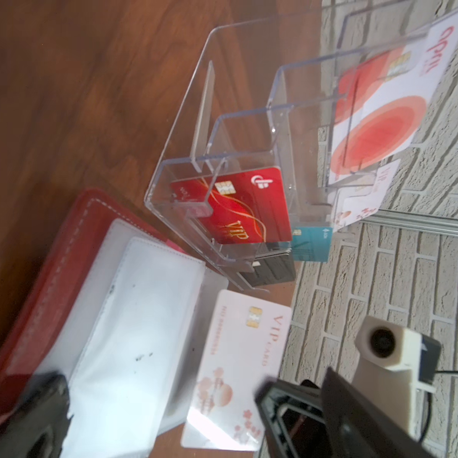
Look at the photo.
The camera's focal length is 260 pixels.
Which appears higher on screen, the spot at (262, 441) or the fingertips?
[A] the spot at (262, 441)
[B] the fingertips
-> B
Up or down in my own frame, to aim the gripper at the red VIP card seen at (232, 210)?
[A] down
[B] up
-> B
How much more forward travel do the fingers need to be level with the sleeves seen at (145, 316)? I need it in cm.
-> 2.5 cm
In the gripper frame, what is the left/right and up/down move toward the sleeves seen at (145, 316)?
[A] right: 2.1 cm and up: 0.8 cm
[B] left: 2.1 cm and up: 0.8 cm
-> B
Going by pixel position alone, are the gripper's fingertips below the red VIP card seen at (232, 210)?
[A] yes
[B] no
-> A
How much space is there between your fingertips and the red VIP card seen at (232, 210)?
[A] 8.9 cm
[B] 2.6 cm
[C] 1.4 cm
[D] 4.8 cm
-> A
